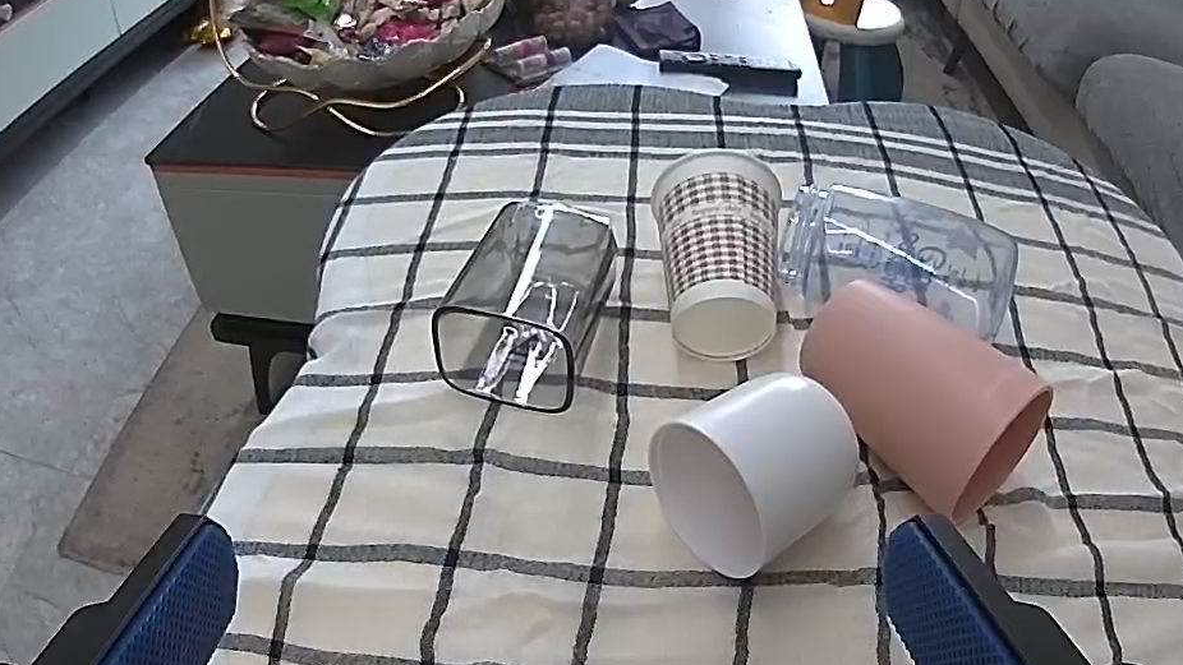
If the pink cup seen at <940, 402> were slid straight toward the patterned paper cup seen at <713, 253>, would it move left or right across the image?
left

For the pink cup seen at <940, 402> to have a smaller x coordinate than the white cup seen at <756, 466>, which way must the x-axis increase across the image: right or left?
left

